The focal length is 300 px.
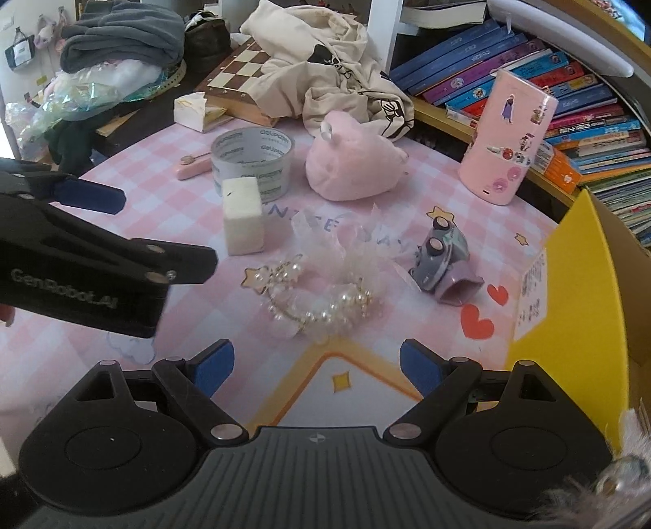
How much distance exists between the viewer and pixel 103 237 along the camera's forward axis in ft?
0.275

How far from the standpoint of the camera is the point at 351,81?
14.07 inches

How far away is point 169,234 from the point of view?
9.72 inches

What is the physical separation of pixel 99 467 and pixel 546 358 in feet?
0.695

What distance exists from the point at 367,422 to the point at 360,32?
1.534 ft

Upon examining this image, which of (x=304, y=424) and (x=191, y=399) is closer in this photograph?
(x=191, y=399)

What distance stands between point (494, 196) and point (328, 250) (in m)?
0.238

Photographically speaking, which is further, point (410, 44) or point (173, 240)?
point (410, 44)

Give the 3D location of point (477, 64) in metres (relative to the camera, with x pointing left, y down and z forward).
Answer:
(-0.255, -0.322, 0.342)

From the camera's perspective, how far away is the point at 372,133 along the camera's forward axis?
9.94 inches

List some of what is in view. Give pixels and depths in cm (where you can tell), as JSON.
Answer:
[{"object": "pearl bracelet", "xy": [322, 293]}, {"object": "grey toy car", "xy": [442, 250], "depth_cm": 20.9}, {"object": "yellow cardboard box", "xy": [578, 293]}]

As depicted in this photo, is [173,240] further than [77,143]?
No

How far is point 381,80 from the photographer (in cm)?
35.3

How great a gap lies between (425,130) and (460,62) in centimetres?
13.8

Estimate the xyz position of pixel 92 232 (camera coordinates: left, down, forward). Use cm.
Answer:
(7.4, -1.3, 8.2)

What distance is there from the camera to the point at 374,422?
16.9 centimetres

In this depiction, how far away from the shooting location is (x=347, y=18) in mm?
340

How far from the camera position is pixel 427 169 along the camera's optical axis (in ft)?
1.177
